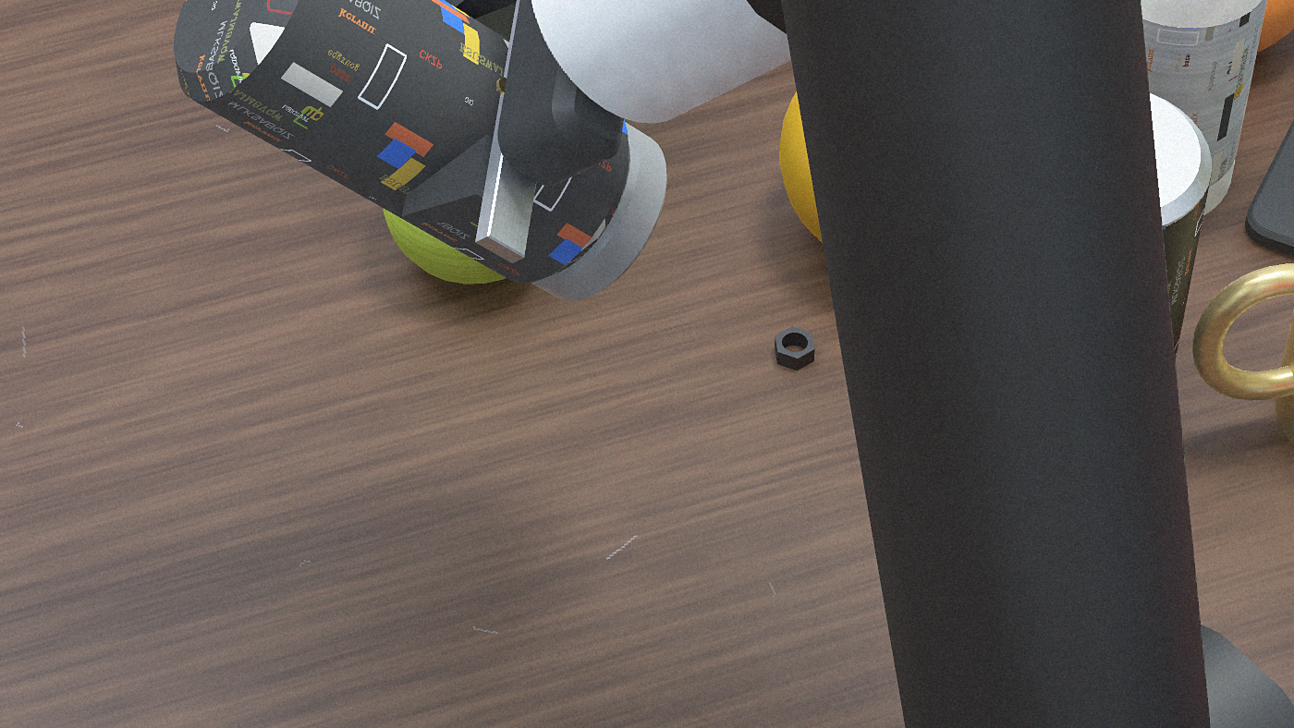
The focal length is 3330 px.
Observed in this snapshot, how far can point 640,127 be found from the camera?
122.4 cm

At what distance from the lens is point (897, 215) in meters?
0.711

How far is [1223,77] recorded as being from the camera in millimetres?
1141

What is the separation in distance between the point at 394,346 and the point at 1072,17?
50.7 cm

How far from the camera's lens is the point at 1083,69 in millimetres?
692

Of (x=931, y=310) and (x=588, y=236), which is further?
(x=588, y=236)

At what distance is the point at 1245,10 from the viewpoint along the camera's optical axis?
3.678ft

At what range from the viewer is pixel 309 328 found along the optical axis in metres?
1.160

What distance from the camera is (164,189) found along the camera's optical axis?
1.203m

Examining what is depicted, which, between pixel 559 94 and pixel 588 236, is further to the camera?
pixel 588 236

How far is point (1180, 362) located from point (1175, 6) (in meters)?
0.126

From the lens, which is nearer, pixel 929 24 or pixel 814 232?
pixel 929 24

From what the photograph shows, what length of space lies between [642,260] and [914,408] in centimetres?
44.3

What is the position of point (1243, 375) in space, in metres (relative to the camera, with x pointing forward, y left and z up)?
(1.110, -0.199, -0.004)

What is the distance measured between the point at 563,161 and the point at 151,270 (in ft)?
1.023

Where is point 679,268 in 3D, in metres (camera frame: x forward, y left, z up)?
(1.179, -0.012, 0.034)

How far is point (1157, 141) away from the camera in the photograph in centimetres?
105.0
